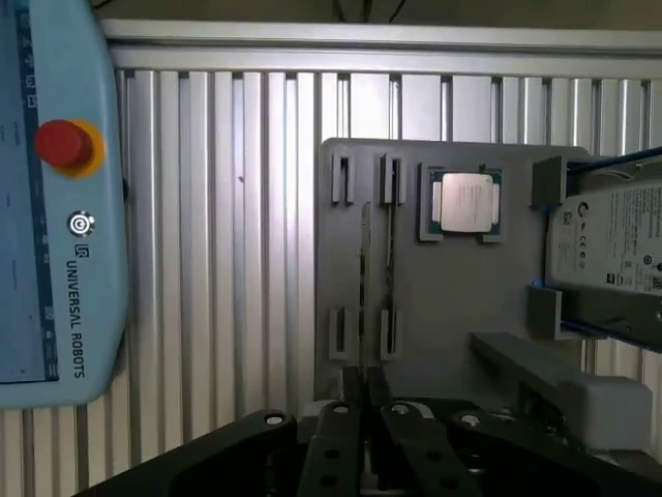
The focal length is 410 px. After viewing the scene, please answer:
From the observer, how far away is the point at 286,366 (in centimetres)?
31.4

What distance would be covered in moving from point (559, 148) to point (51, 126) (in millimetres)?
352

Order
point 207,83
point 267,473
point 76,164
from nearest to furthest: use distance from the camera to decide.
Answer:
point 267,473 → point 76,164 → point 207,83

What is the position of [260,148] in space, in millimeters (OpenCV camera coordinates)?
(-53, -79, 309)

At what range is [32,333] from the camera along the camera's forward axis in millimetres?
274

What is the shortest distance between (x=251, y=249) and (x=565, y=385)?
21.8cm

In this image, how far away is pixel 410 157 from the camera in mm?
304

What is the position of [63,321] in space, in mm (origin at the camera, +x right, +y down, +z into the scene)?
(-178, 46, 270)

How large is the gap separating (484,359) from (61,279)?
0.31 m

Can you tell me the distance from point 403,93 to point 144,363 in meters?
0.29

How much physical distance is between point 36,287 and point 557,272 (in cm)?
36.1

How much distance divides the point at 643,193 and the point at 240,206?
10.07 inches

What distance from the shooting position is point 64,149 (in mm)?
246

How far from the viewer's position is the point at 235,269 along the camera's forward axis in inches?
12.22

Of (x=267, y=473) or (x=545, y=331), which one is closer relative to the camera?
(x=267, y=473)

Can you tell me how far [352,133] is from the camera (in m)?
0.31

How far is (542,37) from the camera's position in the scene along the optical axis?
31.3 cm

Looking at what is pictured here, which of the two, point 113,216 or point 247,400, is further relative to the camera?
point 247,400

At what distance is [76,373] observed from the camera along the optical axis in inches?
10.73

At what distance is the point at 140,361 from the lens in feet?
1.01

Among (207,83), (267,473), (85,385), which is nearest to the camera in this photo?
(267,473)

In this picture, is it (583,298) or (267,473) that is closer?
(267,473)

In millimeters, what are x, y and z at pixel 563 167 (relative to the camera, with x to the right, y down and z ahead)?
(156, -58, 270)
